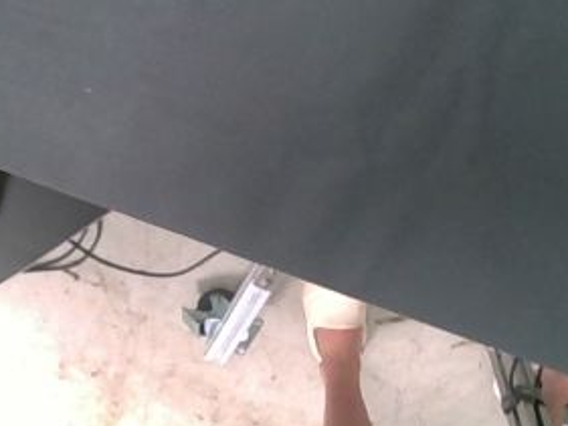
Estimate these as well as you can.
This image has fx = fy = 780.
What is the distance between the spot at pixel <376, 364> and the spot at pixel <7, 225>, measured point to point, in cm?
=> Just about 72.7 cm.
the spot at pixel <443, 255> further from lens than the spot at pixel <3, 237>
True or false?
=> false
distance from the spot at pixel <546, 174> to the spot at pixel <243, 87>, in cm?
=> It's about 9.5 cm.
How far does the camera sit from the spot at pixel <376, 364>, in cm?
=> That's 137.7 cm.
